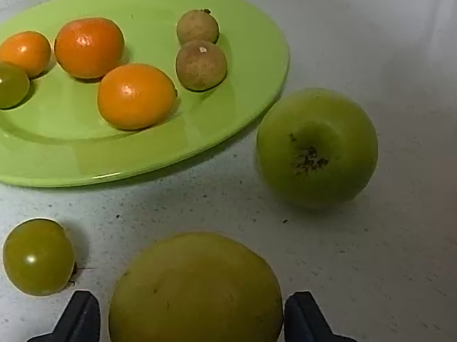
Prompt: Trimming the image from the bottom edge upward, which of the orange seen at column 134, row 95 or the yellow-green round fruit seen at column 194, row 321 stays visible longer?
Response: the orange

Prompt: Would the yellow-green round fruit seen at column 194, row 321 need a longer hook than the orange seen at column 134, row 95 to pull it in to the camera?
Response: no

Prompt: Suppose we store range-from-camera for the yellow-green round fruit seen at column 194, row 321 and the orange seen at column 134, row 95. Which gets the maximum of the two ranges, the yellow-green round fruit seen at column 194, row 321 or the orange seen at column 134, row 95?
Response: the orange

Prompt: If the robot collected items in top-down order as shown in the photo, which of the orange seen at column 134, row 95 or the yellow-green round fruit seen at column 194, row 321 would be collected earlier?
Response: the orange

